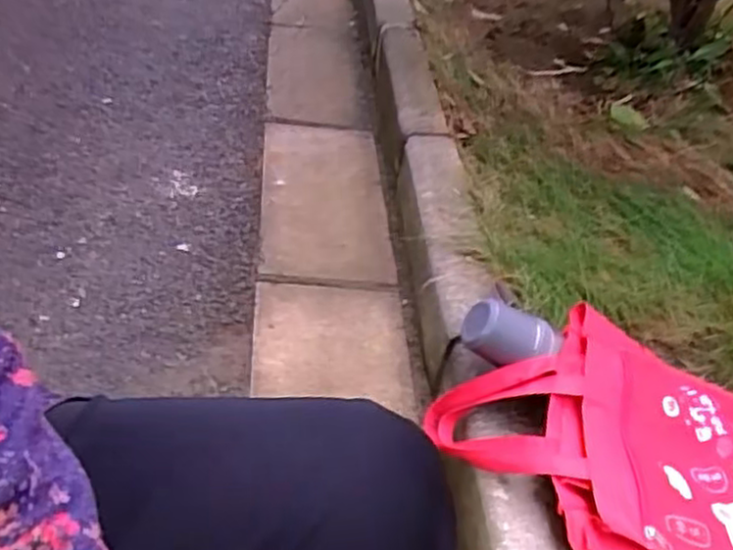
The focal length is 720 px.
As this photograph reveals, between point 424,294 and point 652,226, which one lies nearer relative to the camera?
point 424,294

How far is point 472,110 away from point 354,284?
0.490 meters

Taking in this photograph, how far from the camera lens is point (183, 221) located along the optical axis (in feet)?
4.128

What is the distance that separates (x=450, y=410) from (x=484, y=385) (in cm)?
5.4

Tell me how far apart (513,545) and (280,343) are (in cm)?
46.6

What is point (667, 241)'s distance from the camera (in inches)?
46.63

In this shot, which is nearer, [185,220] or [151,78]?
[185,220]

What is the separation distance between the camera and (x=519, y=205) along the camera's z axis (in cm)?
122.1

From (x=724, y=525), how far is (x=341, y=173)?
0.867 meters

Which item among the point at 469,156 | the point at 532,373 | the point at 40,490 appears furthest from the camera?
the point at 469,156

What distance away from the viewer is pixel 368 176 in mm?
1396

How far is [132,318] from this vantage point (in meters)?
1.072

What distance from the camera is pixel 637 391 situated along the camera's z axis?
32.73 inches

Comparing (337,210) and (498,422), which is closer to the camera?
(498,422)

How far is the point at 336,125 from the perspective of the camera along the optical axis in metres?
1.569

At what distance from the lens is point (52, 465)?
0.267 metres

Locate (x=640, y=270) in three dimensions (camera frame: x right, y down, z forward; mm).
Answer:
(409, -8, 1122)

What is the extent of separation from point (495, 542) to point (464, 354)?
0.244 m

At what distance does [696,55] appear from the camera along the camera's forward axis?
1612 millimetres

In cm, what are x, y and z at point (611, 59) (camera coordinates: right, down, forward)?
(53.9, -47.7, 163.1)

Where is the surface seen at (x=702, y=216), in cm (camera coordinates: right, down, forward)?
(56.0, -10.0, 125.8)

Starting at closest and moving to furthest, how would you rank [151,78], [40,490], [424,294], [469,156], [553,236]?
[40,490], [424,294], [553,236], [469,156], [151,78]

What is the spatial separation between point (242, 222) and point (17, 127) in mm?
570
